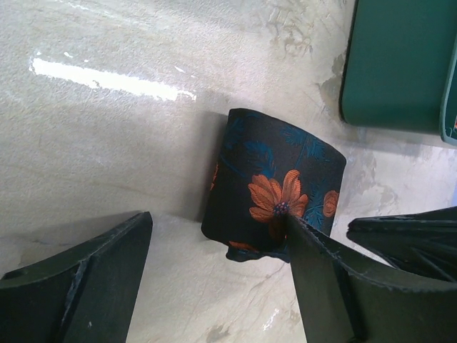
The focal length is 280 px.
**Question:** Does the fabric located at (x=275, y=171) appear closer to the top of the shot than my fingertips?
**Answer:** Yes.

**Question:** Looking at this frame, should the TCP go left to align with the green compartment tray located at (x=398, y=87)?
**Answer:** No.

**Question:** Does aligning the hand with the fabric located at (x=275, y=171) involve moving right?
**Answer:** Yes.

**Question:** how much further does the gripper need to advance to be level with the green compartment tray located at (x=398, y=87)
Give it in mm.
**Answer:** Around 107 millimeters.

